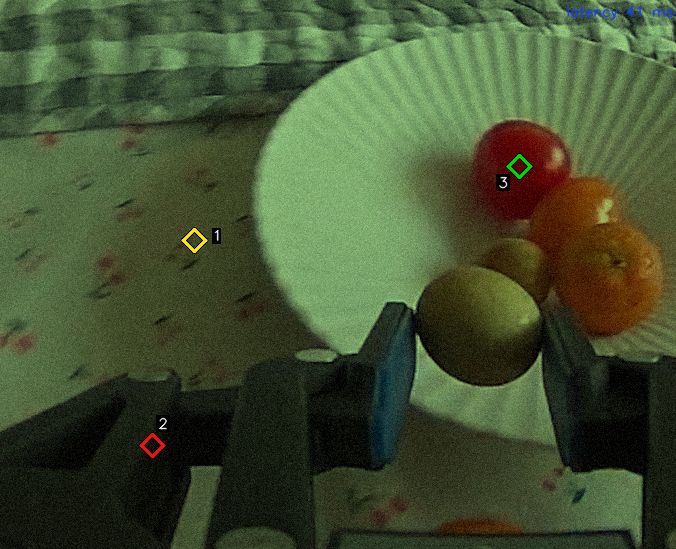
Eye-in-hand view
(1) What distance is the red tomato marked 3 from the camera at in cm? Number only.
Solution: 28.5
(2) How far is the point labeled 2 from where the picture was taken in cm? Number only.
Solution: 8.8
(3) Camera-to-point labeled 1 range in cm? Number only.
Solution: 29.6
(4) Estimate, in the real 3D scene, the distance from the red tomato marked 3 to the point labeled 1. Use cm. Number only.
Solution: 12.9
